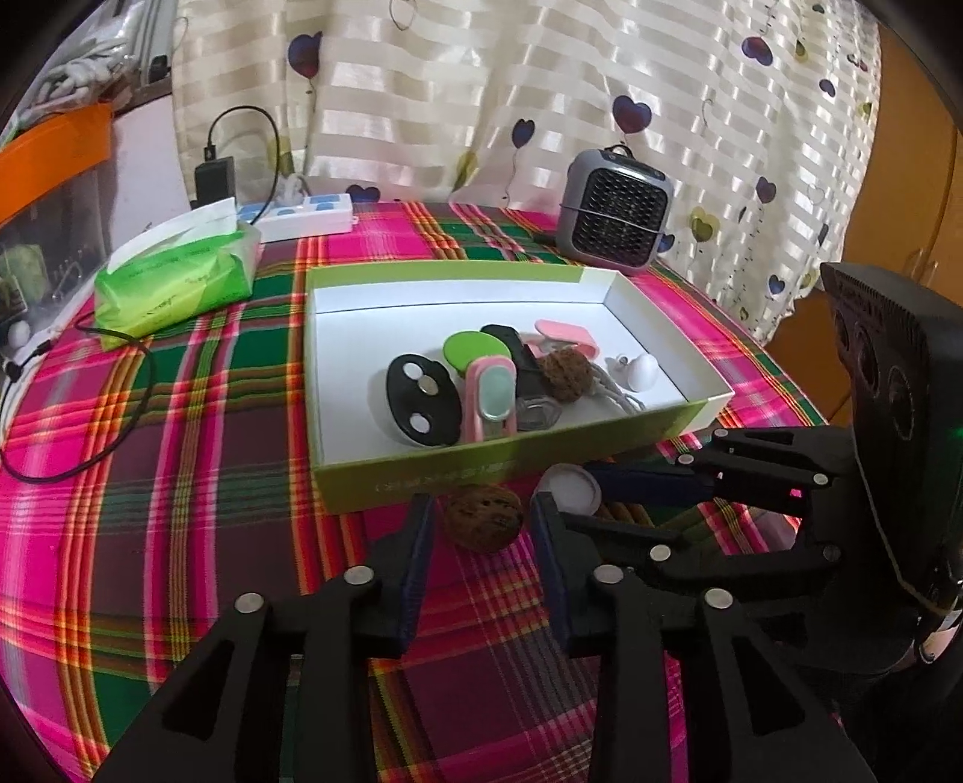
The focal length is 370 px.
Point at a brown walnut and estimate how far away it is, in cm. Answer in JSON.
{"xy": [481, 523], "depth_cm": 12.7}
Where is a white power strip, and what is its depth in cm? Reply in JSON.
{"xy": [300, 217], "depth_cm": 30.1}
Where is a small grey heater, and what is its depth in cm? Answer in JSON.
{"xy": [613, 208], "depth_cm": 32.7}
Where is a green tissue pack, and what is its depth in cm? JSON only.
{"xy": [180, 282], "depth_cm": 18.3}
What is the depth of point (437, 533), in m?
0.143
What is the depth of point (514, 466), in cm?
15.4
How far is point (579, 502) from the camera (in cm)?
14.6
